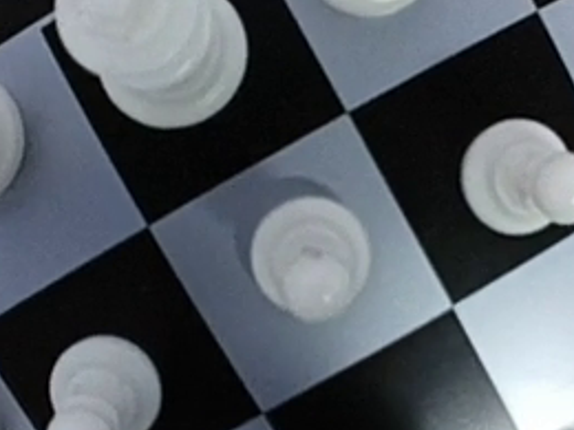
(1) Camera distance of the spot at (338, 371)? Give it in metres.
Solution: 0.107 m
(2) Tell me the distance from the viewpoint to the spot at (352, 237). Give it in metres.
Solution: 0.098 m
(3) For this image, determine the depth of the spot at (413, 309). Give it in metres.
Solution: 0.106 m
